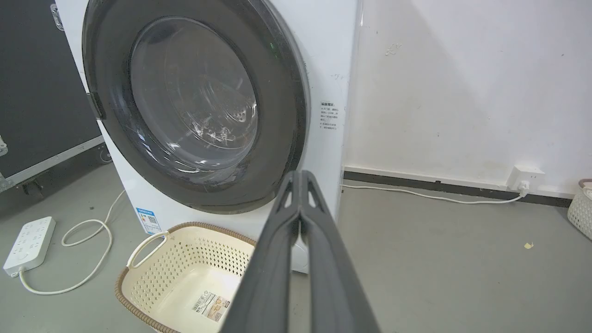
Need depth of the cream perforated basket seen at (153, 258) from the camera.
Approximately 0.550 m.
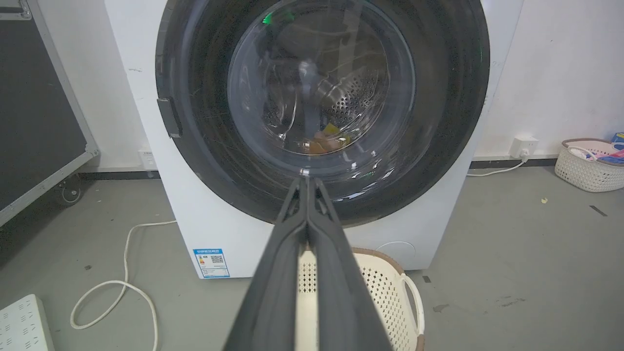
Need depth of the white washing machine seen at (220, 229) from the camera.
Approximately 0.524 m.
